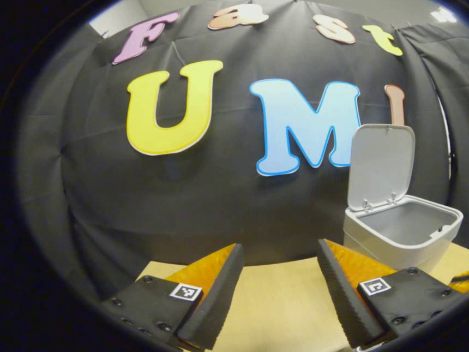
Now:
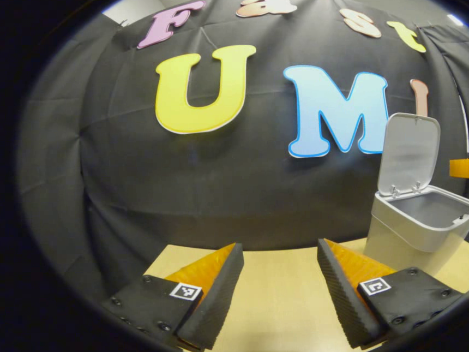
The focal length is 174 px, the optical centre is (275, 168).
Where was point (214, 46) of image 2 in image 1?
[182, 62]
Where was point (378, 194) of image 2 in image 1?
[348, 210]
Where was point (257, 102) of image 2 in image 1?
[225, 119]
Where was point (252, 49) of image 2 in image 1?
[219, 64]
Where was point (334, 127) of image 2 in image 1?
[303, 142]
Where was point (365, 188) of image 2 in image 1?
[339, 202]
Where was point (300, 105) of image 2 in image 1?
[267, 121]
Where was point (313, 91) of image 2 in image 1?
[280, 106]
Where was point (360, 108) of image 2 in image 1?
[330, 120]
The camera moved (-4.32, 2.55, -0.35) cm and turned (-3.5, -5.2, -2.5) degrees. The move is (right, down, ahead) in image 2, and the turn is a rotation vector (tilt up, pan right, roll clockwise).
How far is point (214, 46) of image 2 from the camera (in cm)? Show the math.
In image 1: (182, 62)
Lens distortion: too large to triangulate
Depth ≈ 39.7 cm
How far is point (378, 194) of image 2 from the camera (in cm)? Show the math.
In image 1: (348, 210)
Lens distortion: too large to triangulate
Depth ≈ 35.0 cm
